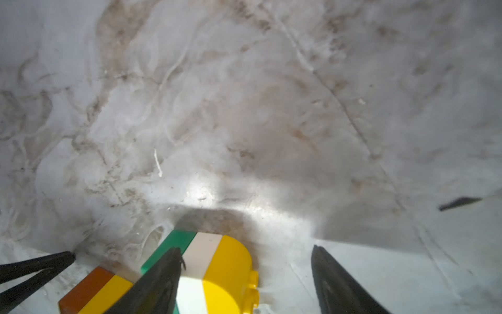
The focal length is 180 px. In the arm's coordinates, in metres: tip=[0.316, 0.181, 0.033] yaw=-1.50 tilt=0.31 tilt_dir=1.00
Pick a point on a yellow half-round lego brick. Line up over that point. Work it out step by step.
Yellow half-round lego brick: pixel (230, 277)
Going straight down, the gripper lands at: (256, 231)
Offset right in the image: about -0.010 m
Offset up in the image: about -0.013 m
Image right, in the arm's axes = (cos(yaw), sin(yaw)) = (cos(-1.50), sin(-1.50)) = (0.071, -0.997)
Image up, in the arm's axes = (-sin(yaw), cos(yaw)) = (0.997, 0.071)
Move = offset right * image right + offset up * image up = -0.010 * (0.071, -0.997) + (-0.013) * (0.997, 0.071) = (-0.014, 0.009) m
New position = tip + move = (0.316, 0.181) + (-0.014, 0.009) = (0.302, 0.190) m
Distance to move = sqrt((-0.014)^2 + 0.009^2) = 0.017 m
Already lined up (within 0.02 m)? 0.017 < 0.02, so yes
